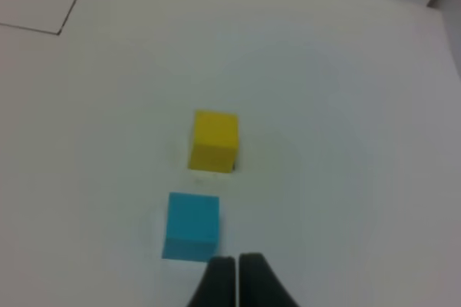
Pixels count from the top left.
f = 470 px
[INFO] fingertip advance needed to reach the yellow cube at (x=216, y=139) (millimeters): 284
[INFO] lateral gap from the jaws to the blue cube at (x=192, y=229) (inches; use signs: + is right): -0.6
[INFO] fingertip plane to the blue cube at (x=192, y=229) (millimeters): 208
